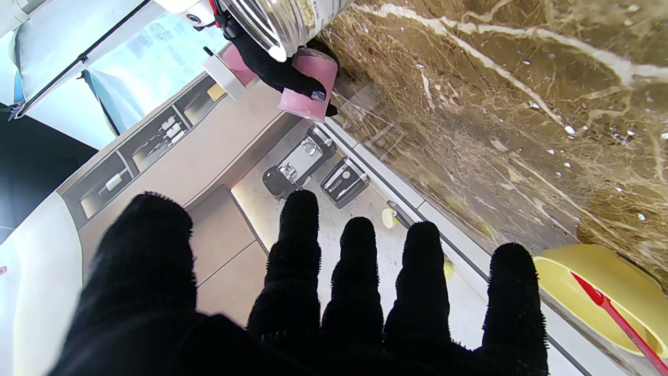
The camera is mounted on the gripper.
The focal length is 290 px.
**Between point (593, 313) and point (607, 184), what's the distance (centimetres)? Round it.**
14 cm

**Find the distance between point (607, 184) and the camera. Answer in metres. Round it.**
0.17 m

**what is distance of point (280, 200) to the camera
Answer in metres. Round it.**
0.80 m

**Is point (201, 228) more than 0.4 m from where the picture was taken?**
yep

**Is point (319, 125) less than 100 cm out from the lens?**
yep

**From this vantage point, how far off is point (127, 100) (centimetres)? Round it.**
298 cm

